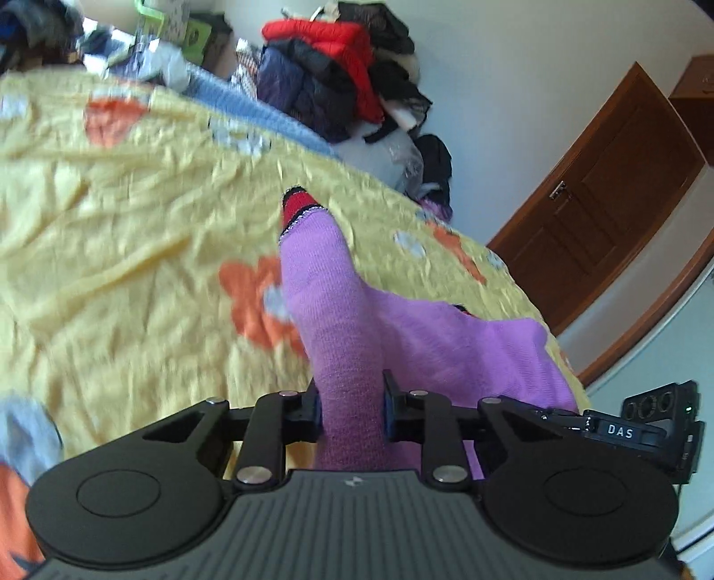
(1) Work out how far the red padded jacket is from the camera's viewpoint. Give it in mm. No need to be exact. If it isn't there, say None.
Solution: approx. 1062mm
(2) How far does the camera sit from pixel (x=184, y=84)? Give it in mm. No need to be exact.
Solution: approx. 476mm
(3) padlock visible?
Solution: no
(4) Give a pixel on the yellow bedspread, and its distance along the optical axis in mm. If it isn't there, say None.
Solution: (x=133, y=200), 213mm
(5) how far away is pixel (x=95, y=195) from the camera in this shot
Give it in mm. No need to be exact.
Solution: approx. 189mm
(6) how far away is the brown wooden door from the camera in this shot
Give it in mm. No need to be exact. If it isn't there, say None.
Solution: approx. 1613mm
